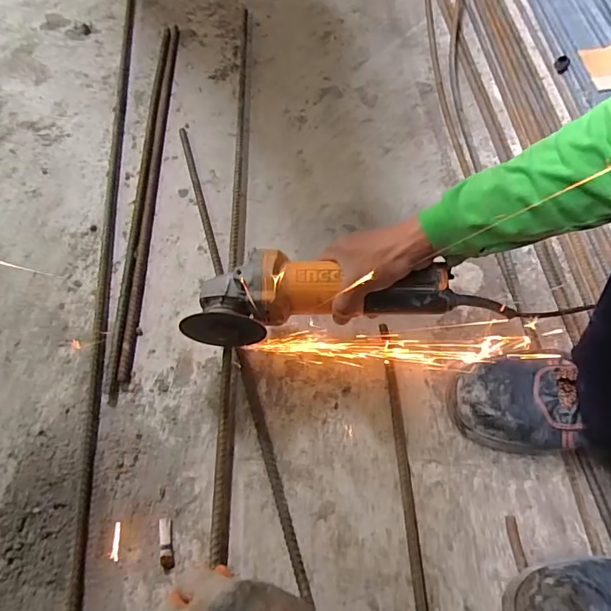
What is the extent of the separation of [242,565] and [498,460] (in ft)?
0.937

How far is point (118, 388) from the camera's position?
514 mm

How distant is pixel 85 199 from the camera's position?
641mm

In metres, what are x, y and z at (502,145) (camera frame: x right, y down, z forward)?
(0.315, -0.257, 0.751)

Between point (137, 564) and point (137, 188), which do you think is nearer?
point (137, 564)

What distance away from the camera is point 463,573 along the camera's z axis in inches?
17.62

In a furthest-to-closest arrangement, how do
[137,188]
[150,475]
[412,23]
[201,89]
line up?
[412,23], [201,89], [137,188], [150,475]

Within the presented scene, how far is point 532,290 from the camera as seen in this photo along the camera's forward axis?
615 millimetres

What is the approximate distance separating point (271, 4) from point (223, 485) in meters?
0.883

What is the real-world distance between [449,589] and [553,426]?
186 mm

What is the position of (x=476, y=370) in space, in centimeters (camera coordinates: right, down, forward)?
(17.9, 6.8, 49.1)

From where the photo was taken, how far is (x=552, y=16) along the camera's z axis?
94.1 cm

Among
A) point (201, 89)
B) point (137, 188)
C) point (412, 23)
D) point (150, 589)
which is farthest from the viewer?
point (412, 23)

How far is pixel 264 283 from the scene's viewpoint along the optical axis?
46.8cm

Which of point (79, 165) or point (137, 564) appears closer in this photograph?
point (137, 564)

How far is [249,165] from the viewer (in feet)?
2.278

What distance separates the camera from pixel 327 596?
1.401ft

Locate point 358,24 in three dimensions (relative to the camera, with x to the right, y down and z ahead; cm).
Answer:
(10.2, -53.9, 90.1)

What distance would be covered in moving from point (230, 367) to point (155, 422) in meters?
0.098

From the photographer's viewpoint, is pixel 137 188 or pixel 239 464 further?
pixel 137 188

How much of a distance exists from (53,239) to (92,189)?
0.302 ft

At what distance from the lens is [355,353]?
1.748 ft

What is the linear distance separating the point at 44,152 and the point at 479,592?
0.769 meters
